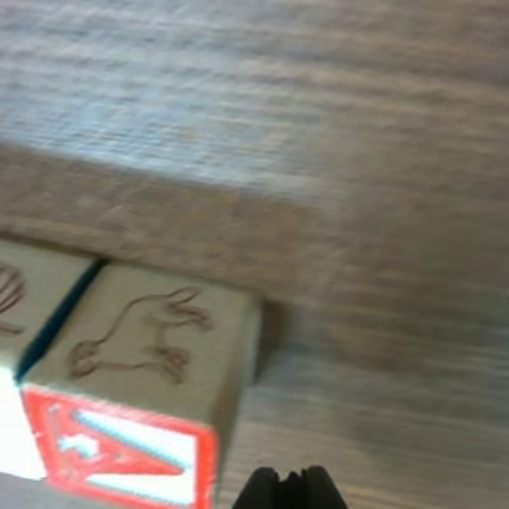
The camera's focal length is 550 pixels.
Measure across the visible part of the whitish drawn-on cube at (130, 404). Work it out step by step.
Actual span ≈ 3.9 cm
Endpoints: (107, 499), (163, 273)
Span in the image = √((163 - 107)² + (499 - 273)²) = 233 px
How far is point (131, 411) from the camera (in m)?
0.08
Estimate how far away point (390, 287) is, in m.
0.09
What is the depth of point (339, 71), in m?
0.07
